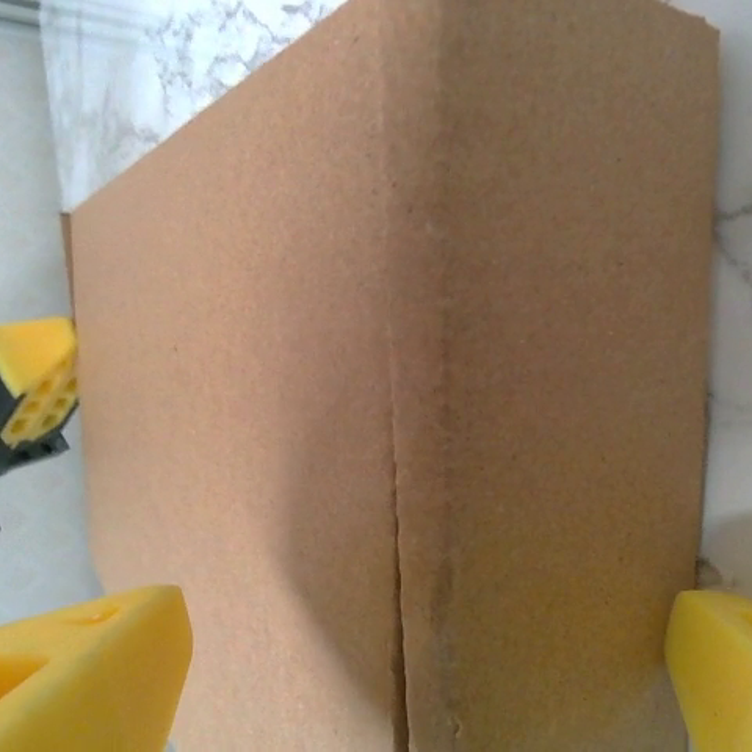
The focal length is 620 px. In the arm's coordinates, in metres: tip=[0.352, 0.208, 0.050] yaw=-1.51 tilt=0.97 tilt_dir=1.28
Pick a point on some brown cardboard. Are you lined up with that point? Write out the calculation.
Brown cardboard: at (392, 301)
Spot straight below the gripper: (429, 619)
Offset right in the picture: about 0.014 m, after correcting for the viewing angle (in raw pixels, the point is left of the landing spot)
Offset up in the picture: about 0.048 m
Picture right, in the arm's axes = (cos(yaw), sin(yaw)) = (cos(-1.51), sin(-1.51)) = (0.061, -0.998)
Picture up, in the arm's axes = (-sin(yaw), cos(yaw)) = (0.998, 0.061)
Move = offset right * picture right + offset up * picture up = 0.014 * (0.061, -0.998) + 0.048 * (0.998, 0.061) = (0.049, -0.011) m
New position = tip + move = (0.352, 0.208) + (0.049, -0.011) = (0.401, 0.197) m
Length of the move = sqrt(0.049^2 + (-0.011)^2) = 0.050 m
Lined up (within 0.02 m)? 0.050 >= 0.02, so no
